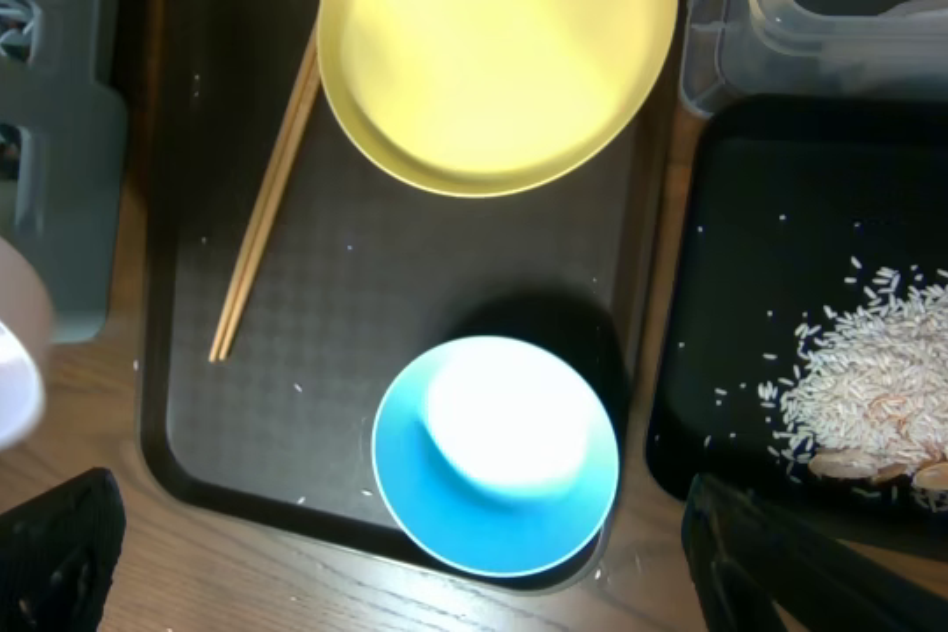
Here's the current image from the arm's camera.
Lining up with the light blue bowl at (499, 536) — what's the left/right and up/down move for the gripper? Round it.
5 centimeters right, then 16 centimeters down.
how far forward must the claw go to be level with the light blue bowl
Round it.
15 centimeters.
